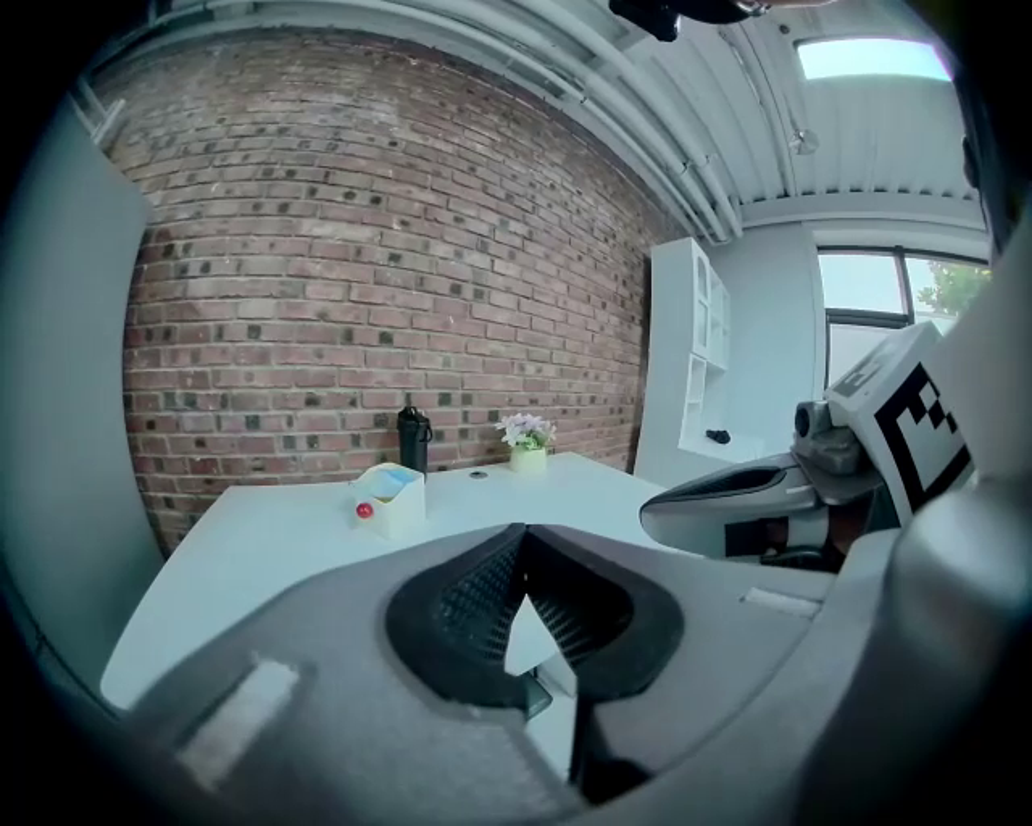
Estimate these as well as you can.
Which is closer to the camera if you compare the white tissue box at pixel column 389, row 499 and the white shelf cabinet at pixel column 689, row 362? The white tissue box.
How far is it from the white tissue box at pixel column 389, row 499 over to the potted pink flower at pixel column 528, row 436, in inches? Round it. 18 inches.
